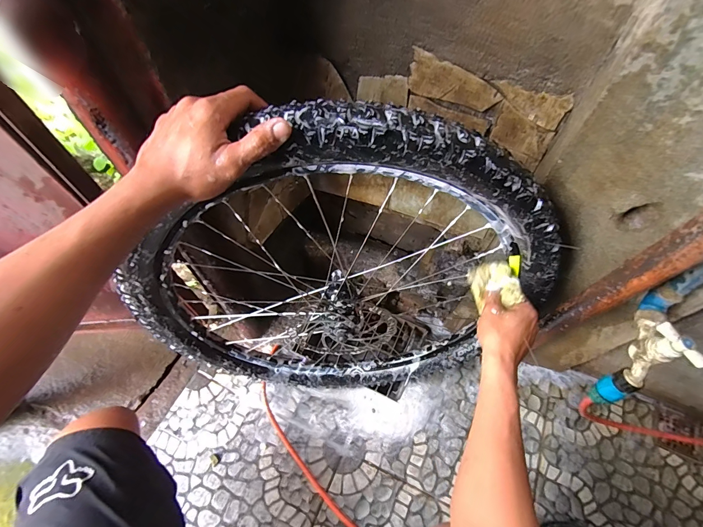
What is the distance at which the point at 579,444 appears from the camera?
76.9 cm

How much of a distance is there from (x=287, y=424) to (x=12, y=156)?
67.0cm

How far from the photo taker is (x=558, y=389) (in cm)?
83.1

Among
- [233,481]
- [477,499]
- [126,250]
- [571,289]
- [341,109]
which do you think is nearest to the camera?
[126,250]

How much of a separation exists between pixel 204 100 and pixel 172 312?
380 mm

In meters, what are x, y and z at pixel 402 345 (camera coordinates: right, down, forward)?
(0.138, 0.222, 0.921)

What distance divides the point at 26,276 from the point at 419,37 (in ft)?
1.563

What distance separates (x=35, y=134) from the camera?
39.4 centimetres

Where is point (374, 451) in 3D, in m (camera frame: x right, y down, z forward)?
(0.052, 0.418, 0.753)

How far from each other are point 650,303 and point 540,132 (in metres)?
0.295

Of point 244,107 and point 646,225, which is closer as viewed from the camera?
point 244,107

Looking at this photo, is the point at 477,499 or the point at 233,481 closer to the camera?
the point at 477,499

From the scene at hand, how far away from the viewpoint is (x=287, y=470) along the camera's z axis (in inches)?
28.62

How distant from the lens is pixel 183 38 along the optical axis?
356mm

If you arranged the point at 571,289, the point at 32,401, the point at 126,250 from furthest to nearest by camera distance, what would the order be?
the point at 32,401, the point at 571,289, the point at 126,250

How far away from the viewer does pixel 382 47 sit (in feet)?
1.522

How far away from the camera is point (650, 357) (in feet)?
1.459

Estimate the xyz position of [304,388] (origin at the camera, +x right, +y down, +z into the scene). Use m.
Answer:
(-0.115, 0.303, 0.824)

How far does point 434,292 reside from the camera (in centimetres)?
74.9

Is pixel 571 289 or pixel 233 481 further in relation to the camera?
pixel 233 481

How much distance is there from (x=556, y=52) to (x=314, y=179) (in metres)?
0.455

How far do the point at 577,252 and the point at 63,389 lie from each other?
3.670 ft

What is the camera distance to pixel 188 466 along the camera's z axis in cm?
72.2
